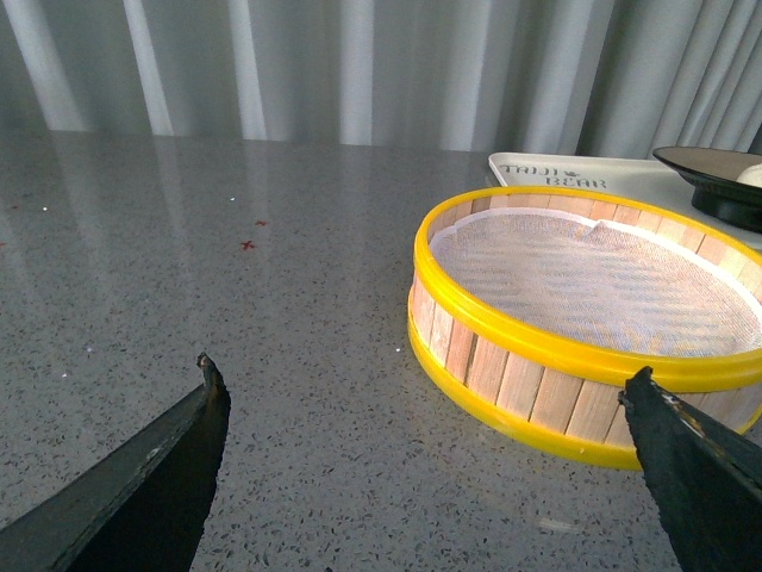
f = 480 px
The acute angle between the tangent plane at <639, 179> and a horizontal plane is 4 degrees.
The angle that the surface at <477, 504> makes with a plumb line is 90 degrees.
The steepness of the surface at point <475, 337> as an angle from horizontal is 83 degrees.
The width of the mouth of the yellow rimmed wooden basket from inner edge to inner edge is 22 cm.
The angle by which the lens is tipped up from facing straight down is 60 degrees.
